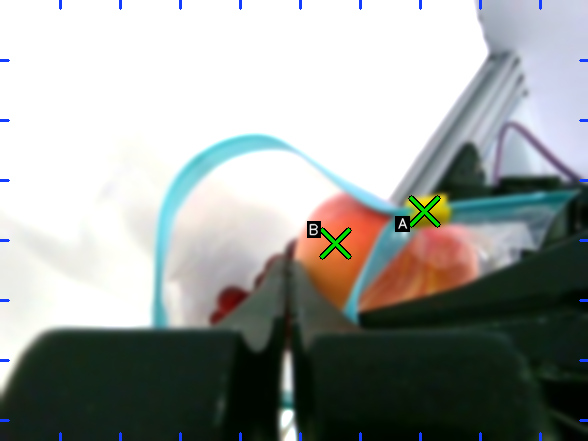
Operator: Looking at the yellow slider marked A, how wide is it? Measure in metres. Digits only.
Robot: 0.014
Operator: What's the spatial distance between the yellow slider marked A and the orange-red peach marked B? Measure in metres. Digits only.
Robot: 0.035
